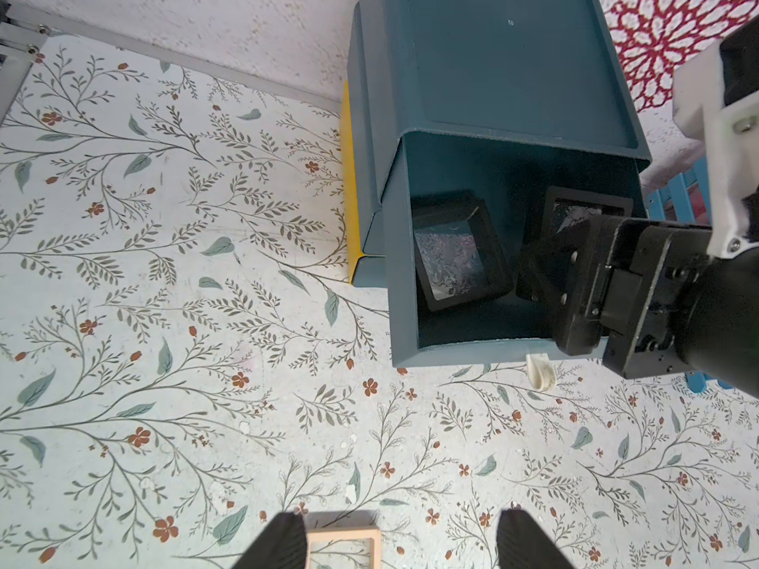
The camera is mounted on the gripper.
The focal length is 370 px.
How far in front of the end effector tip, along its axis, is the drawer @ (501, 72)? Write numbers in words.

two hundred thirty-one millimetres

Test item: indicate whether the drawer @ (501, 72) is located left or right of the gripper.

right

